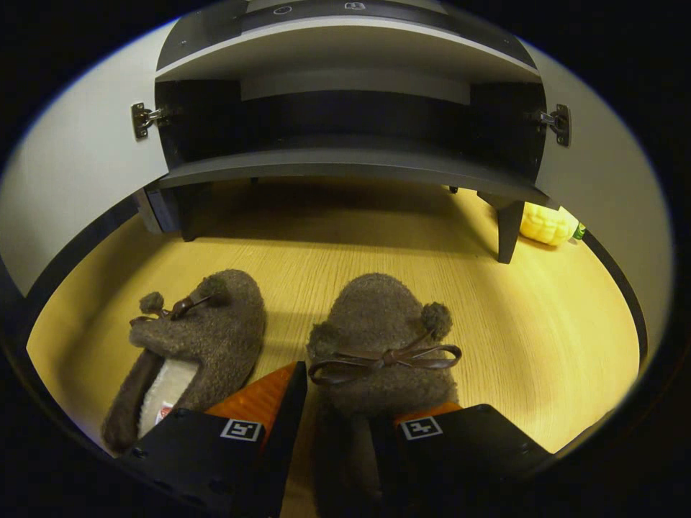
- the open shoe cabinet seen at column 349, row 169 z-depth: 8.1 in
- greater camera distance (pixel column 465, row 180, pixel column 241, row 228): pixel column 241, row 228
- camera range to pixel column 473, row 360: 6.4 in
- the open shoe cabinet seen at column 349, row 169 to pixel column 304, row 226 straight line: 6.1 in
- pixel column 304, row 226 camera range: 13.4 in
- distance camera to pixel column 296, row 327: 7.8 in
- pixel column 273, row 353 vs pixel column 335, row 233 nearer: pixel column 273, row 353
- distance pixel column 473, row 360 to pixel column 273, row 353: 7.0 in
